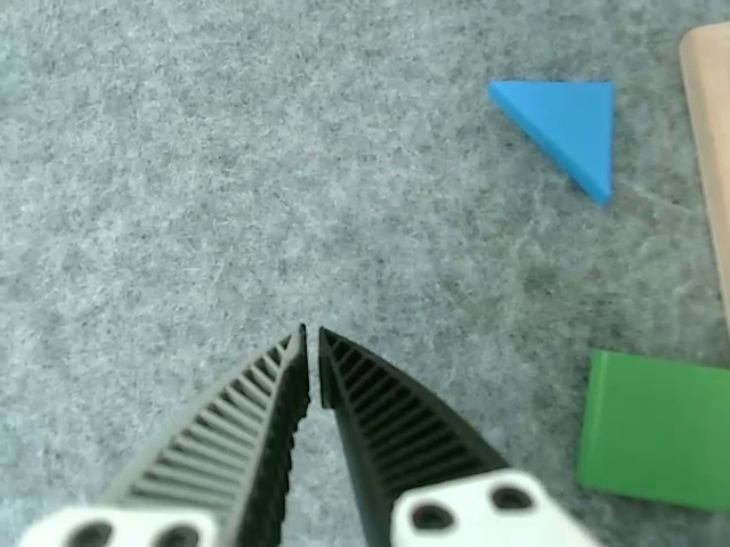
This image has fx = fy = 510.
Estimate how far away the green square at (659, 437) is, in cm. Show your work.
Actual span: about 3.4 cm
Opposite edges: (651, 499), (670, 361)
Apparent span = sqrt((670 - 651)^2 + (499 - 361)^2) = 139 px
Depth = focal length * actual span / apparent span = 510 * 3.4 / 139 = 12.5 cm
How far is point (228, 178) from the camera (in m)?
0.171
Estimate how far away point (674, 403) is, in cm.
13.0
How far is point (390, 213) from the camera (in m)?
0.160
